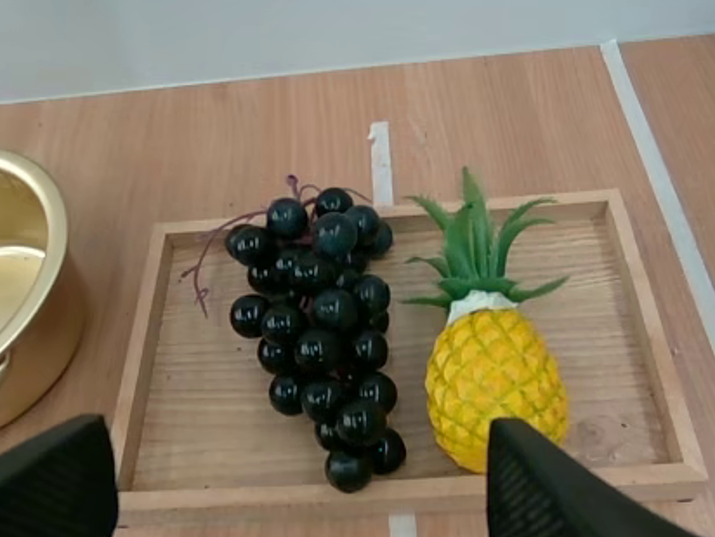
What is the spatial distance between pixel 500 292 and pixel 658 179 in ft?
0.532

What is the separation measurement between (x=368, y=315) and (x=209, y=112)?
9.21 inches

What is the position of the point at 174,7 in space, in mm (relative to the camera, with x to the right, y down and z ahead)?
(-120, -171, 441)

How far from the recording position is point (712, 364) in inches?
12.78

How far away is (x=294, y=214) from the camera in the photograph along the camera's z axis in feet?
1.111

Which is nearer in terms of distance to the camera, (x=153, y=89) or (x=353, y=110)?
(x=353, y=110)

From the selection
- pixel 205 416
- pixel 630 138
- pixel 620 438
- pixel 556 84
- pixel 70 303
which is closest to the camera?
pixel 620 438

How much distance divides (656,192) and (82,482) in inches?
14.37

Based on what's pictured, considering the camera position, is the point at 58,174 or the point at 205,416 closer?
the point at 205,416

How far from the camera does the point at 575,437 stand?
1.001ft

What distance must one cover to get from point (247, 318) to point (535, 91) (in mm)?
258

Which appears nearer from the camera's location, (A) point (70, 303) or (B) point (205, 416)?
(B) point (205, 416)

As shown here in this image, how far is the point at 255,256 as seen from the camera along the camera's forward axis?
0.336m

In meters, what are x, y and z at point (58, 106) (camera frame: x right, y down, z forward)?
(-0.219, -0.118, 0.497)

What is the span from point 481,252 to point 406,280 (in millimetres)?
68

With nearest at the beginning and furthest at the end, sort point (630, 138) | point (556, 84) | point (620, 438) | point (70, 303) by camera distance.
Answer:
point (620, 438) < point (70, 303) < point (630, 138) < point (556, 84)

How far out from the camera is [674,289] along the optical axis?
35.1cm

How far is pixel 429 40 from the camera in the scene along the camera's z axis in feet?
1.525

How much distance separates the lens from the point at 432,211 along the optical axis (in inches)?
12.57

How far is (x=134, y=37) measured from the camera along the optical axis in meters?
0.460

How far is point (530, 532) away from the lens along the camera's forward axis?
0.300ft

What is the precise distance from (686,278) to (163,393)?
28.0 cm

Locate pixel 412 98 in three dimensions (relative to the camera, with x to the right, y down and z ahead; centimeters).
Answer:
(3.7, -11.6, 45.7)
